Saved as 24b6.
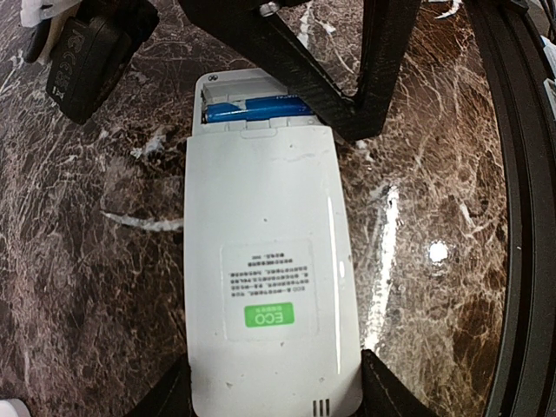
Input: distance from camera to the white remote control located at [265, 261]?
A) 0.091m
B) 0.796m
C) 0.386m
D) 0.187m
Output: A
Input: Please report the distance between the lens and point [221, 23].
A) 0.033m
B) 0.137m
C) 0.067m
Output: C
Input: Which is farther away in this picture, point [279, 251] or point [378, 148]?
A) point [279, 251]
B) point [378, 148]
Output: B
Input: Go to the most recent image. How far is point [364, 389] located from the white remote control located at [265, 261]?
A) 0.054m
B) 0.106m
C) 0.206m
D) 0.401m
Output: A
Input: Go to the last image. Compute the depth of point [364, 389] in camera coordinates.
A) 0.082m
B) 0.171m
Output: A
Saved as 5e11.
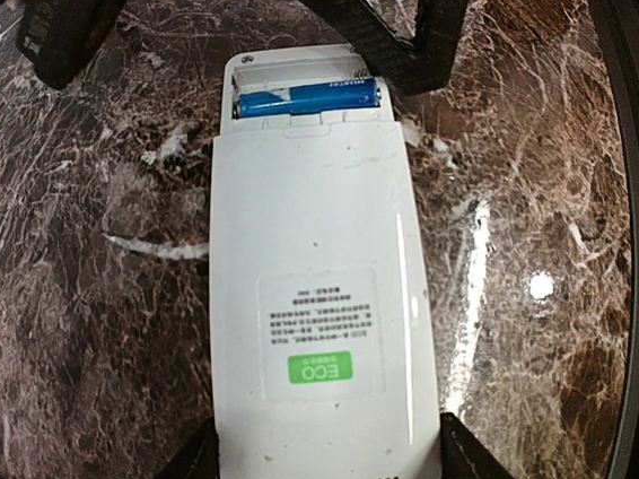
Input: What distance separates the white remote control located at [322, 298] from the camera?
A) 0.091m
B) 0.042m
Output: A
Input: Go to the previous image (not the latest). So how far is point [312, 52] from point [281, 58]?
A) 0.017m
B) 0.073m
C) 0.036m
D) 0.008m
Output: B
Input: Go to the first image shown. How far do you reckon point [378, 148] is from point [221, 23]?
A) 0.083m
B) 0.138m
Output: A
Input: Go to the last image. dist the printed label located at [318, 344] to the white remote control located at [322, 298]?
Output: 0.011m
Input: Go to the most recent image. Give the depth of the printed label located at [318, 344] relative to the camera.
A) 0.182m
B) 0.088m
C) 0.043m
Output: B
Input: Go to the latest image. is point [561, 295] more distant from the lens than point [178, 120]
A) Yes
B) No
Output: B
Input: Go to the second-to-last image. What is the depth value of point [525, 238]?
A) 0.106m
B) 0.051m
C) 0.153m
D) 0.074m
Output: A
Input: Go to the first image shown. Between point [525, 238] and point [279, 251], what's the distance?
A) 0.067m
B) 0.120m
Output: B
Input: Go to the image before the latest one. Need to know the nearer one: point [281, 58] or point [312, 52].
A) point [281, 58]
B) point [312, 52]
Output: A
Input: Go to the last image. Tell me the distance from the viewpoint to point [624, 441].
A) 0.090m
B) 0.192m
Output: A
